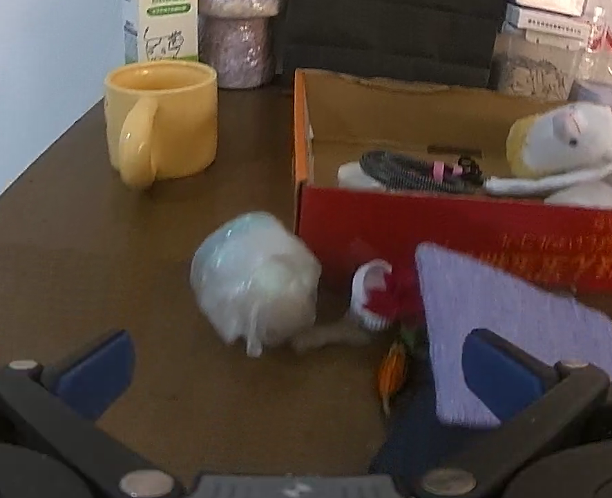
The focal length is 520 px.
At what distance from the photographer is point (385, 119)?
0.483 metres

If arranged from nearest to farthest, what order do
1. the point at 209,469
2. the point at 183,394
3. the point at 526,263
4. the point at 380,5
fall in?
the point at 209,469 → the point at 183,394 → the point at 526,263 → the point at 380,5

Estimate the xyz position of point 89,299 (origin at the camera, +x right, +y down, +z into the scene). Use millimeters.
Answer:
(-128, 32, 287)

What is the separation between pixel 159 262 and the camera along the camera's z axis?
32.3cm

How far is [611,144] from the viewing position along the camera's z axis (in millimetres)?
352

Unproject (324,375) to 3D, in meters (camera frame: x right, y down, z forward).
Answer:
(0.010, 0.065, 0.258)

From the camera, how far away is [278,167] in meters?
0.448

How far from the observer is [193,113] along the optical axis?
1.290 feet

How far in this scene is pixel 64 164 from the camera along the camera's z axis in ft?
1.390

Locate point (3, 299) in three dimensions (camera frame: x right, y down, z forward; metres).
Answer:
(-0.185, 0.034, 0.276)

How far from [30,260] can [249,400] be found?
0.182 metres

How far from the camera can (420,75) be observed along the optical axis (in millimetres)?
599

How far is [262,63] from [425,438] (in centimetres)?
53.0

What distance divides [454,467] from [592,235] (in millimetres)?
278

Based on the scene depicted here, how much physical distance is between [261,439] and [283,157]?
0.297 meters

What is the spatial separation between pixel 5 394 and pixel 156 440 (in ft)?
0.501

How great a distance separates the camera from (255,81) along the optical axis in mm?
626

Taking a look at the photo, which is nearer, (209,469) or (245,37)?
(209,469)

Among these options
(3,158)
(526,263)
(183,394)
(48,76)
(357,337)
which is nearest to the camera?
(183,394)

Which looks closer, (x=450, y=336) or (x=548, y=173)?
(x=450, y=336)

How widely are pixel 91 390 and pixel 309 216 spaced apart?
185 millimetres

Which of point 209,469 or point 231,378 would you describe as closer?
point 209,469

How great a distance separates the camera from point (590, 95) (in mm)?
585
